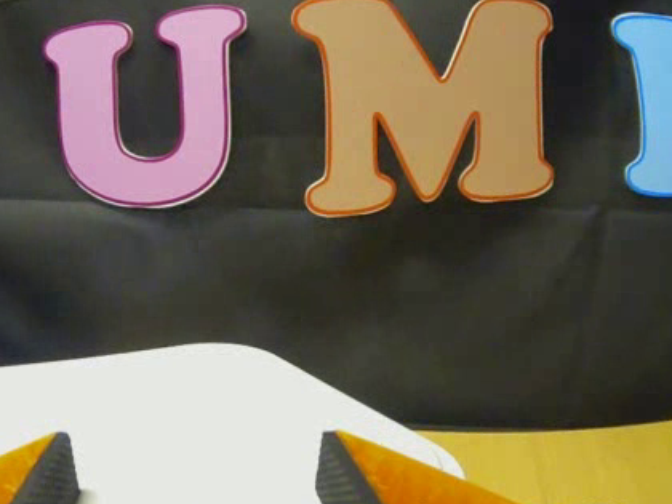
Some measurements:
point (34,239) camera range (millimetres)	630
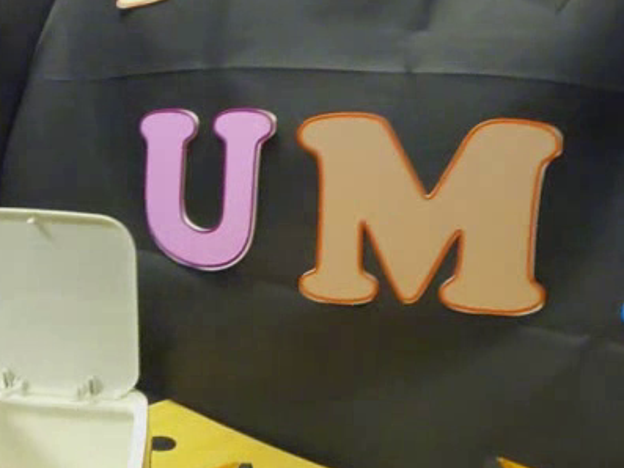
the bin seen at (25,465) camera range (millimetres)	396
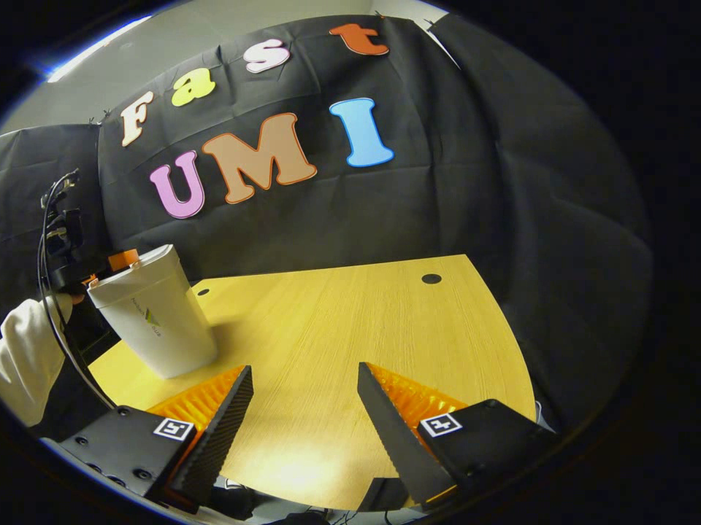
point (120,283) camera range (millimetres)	261
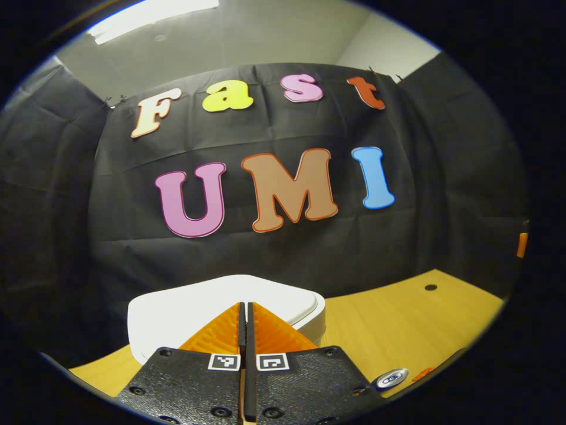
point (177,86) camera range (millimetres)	636
